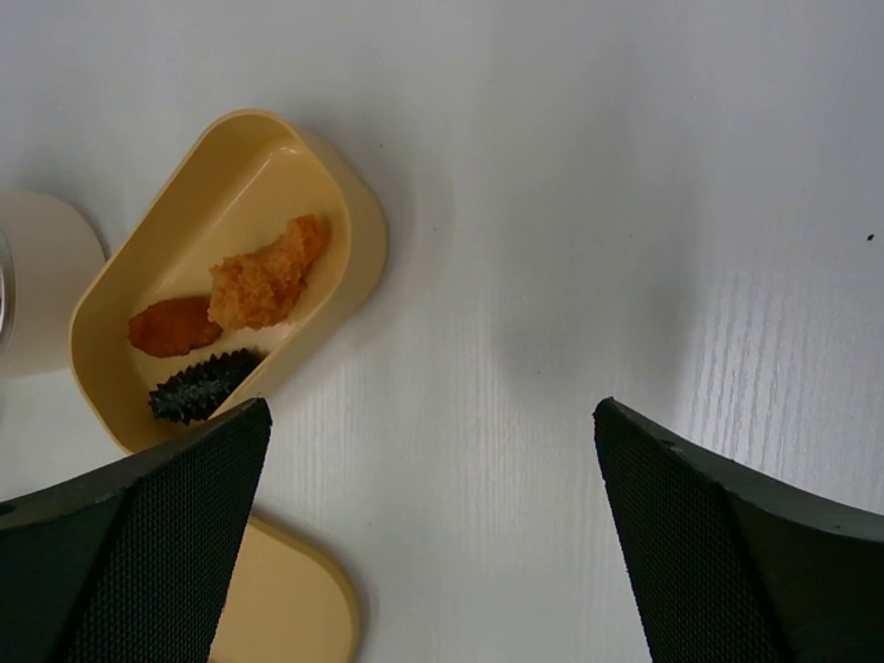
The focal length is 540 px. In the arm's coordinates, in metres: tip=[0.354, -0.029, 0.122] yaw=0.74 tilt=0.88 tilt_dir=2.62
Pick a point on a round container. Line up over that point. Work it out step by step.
Round container: pixel (50, 249)
Going straight down, the gripper lands at: (511, 370)
Offset right in the image ≈ -0.249 m
Offset up in the image ≈ 0.059 m
Image right, in the arm's axes = (cos(yaw), sin(yaw)) = (cos(0.74), sin(0.74)) = (0.738, 0.674)
Image up, in the arm's axes = (-sin(yaw), cos(yaw)) = (-0.674, 0.738)
Move = offset right · image right + offset up · image up = -0.249 · (0.738, 0.674) + 0.059 · (-0.674, 0.738) = (-0.224, -0.124) m
New position = tip + move = (0.354, -0.029) + (-0.224, -0.124) = (0.130, -0.153) m
Distance to move = √((-0.224)² + (-0.124)²) = 0.256 m
Lined up before the move (within 0.02 m)? 0.256 ≥ 0.02, so no
